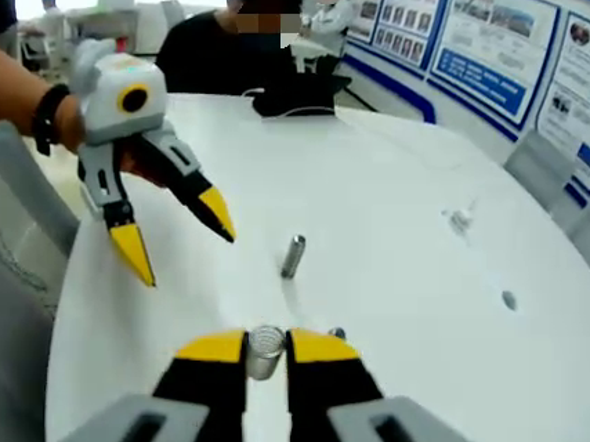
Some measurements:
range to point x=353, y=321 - 29 centimeters
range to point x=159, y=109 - 21 centimeters
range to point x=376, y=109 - 330 centimeters
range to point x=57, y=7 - 198 centimeters
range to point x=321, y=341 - 10 centimeters
